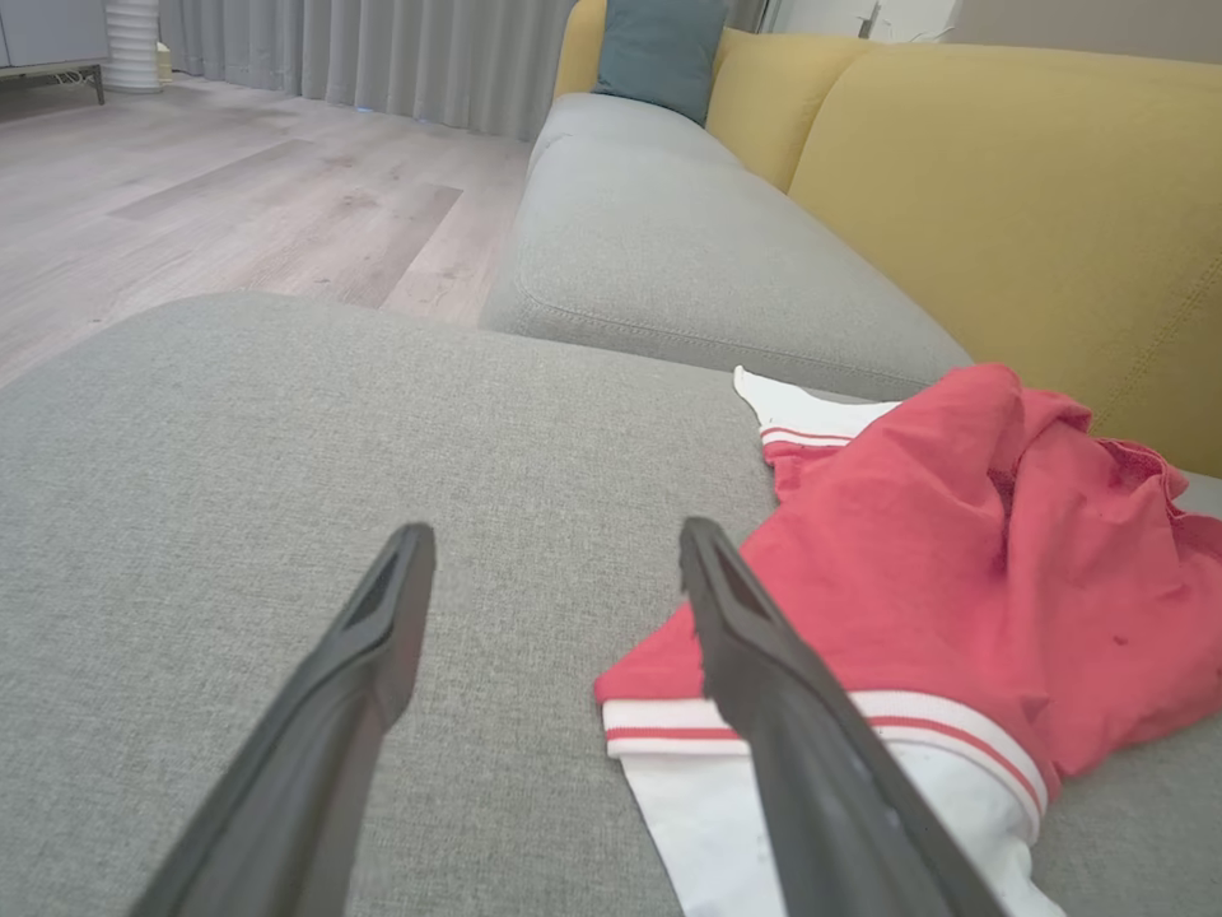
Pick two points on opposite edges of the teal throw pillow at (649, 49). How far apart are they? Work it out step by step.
True span ≈ 42.2 cm
Edge pixels: (604, 40), (712, 62)
Span in the image = √((712 − 604)² + (62 − 40)²) = 110 px
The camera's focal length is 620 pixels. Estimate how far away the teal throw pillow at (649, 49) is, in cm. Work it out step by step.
Distance = focal length × true span / span in the image = 620 × 42.2 / 110 = 237.9 cm
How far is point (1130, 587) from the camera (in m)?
0.28
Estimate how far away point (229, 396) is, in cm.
31.2
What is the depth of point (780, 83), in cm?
163.5
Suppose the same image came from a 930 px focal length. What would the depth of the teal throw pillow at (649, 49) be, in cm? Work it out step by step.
Distance = focal length × true span / span in the image = 930 × 42.2 / 110 = 356.8 cm
